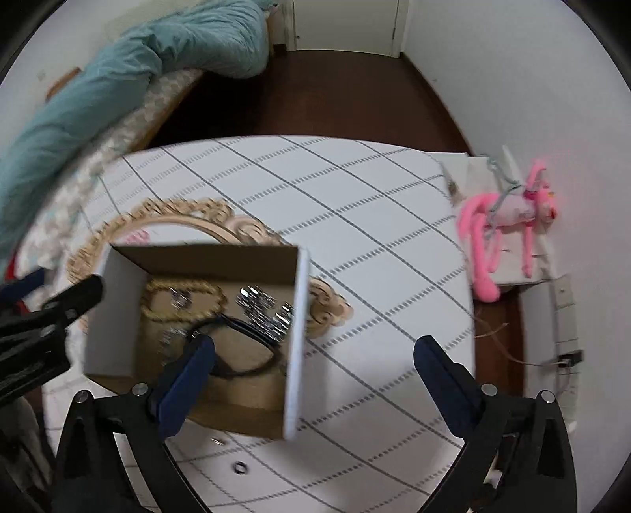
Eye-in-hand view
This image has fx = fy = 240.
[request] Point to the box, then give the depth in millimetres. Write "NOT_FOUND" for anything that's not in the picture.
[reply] (196, 260), 178 millimeters
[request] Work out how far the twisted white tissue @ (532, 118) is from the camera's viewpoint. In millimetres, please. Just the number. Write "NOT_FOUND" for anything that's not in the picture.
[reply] NOT_FOUND
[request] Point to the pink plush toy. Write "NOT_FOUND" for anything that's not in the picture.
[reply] (512, 213)
